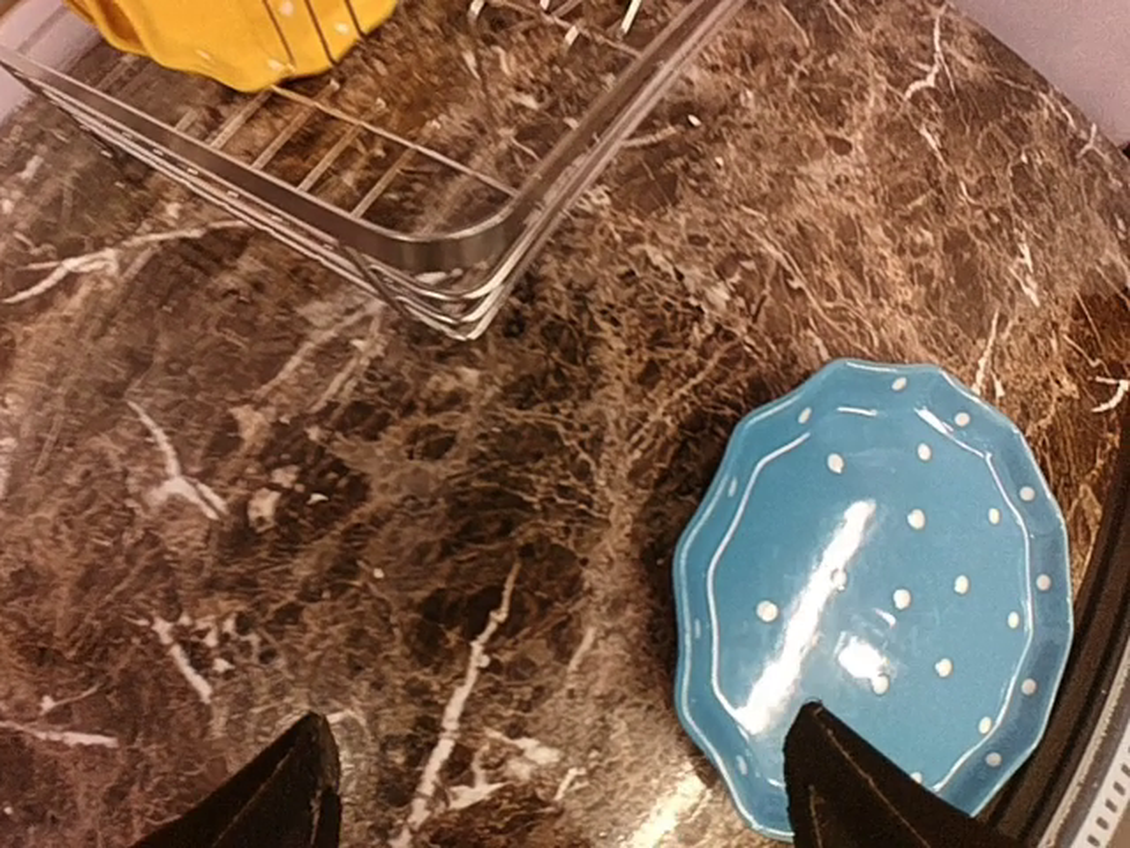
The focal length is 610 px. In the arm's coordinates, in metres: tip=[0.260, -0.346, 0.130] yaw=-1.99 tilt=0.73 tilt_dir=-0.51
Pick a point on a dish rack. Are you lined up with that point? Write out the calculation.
Dish rack: at (421, 166)
Spot straight below the gripper: (535, 680)
Gap right in the picture ≈ -0.054 m
Gap up in the picture ≈ 0.216 m
Picture right, in the arm's axes = (cos(yaw), sin(yaw)) = (cos(-1.99), sin(-1.99)) = (-0.407, -0.913)
Picture up, in the arm's axes = (-sin(yaw), cos(yaw)) = (0.913, -0.407)
Move = gap right × picture right + gap up × picture up = -0.054 × (-0.407, -0.913) + 0.216 × (0.913, -0.407) = (0.219, -0.039) m
Goal = tip + move = (0.260, -0.346) + (0.219, -0.039) = (0.479, -0.385) m
Distance to move = √(0.219² + (-0.039)²) = 0.222 m
Lined up (within 0.02 m)? 0.222 ≥ 0.02, so no
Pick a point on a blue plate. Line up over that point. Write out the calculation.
Blue plate: at (873, 552)
Spot straight below the gripper: (535, 680)
Gap right in the picture ≈ 0.130 m
Gap up in the picture ≈ 0.040 m
Picture right, in the arm's axes = (cos(yaw), sin(yaw)) = (cos(-1.99), sin(-1.99)) = (-0.407, -0.913)
Picture up, in the arm's axes = (-sin(yaw), cos(yaw)) = (0.913, -0.407)
Move = gap right × picture right + gap up × picture up = 0.130 × (-0.407, -0.913) + 0.040 × (0.913, -0.407) = (-0.016, -0.135) m
Goal = tip + move = (0.260, -0.346) + (-0.016, -0.135) = (0.244, -0.481) m
Distance to move = √((-0.016)² + (-0.135)²) = 0.136 m
Lined up before moving (within 0.02 m)? 0.136 ≥ 0.02, so no
